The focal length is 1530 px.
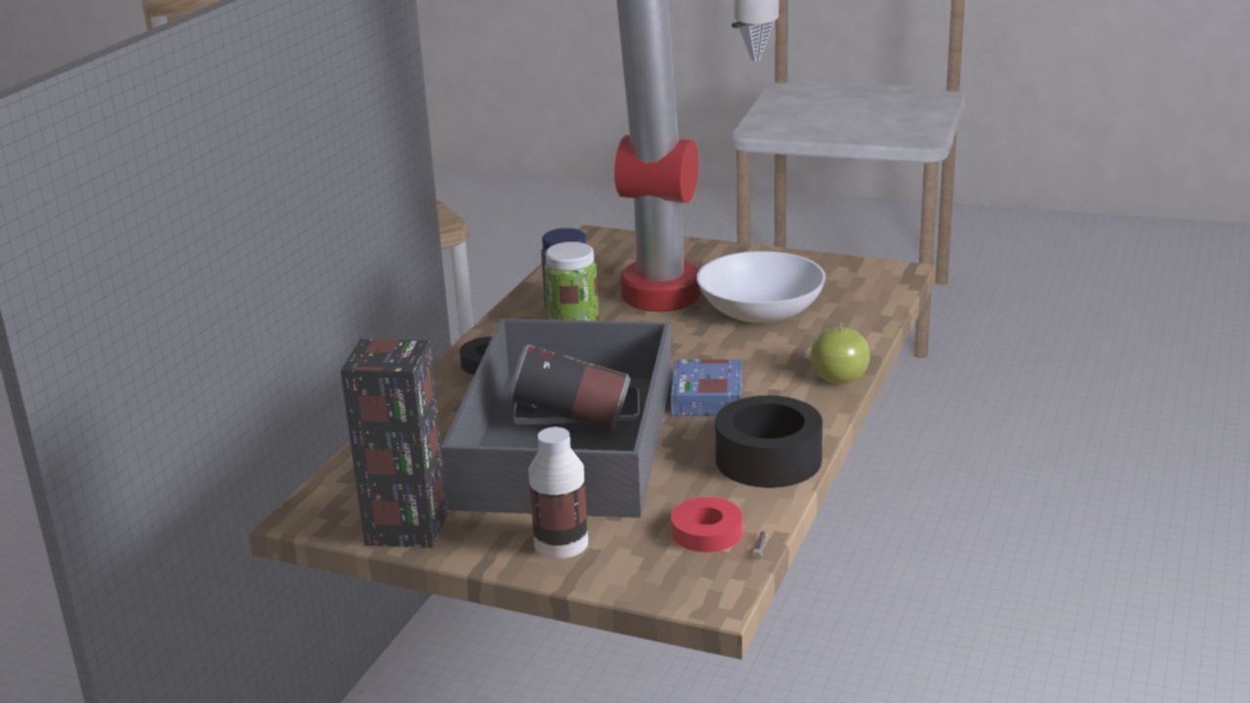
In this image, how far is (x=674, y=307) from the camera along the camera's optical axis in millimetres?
1970

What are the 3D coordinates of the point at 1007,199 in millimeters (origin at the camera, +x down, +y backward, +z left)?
(-391, -3927, -983)

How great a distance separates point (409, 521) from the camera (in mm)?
1496

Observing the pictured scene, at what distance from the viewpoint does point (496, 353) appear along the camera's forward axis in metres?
1.76

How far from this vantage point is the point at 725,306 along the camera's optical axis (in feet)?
6.23

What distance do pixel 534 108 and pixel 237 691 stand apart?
2.47 m

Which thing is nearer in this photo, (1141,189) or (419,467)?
(419,467)

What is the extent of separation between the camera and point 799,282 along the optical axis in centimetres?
198.8

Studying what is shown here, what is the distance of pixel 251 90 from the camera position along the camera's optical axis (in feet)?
6.12

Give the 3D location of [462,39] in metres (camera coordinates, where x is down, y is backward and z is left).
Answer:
(-0.853, -4.175, 0.445)

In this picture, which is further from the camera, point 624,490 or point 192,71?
point 192,71

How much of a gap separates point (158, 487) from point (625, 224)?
7.397ft

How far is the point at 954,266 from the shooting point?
3614mm

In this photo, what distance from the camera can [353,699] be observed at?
7.494 feet

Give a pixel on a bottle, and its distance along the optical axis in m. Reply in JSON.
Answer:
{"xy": [558, 497], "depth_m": 1.452}

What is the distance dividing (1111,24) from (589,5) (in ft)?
4.33

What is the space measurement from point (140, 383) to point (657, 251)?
0.65 meters

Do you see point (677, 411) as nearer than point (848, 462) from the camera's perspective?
Yes
